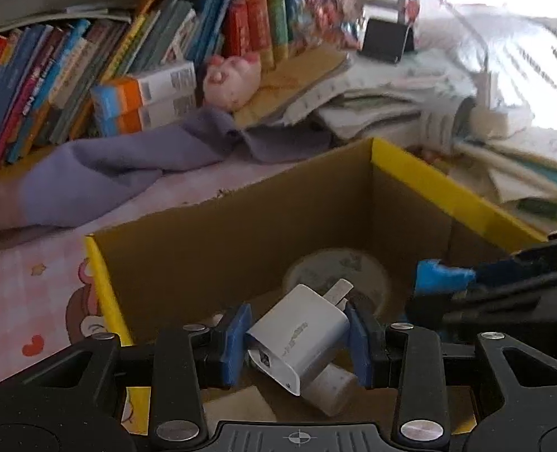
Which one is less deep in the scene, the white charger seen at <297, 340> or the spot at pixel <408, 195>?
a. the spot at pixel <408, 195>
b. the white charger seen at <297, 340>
b
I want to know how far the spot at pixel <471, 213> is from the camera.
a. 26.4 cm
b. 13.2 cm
a
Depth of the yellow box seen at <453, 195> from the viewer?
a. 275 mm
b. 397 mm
a
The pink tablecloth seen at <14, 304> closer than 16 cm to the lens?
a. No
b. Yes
a
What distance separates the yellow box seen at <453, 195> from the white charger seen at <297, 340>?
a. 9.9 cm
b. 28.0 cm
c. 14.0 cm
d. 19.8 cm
d
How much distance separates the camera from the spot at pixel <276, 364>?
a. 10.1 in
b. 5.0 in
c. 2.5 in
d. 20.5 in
b
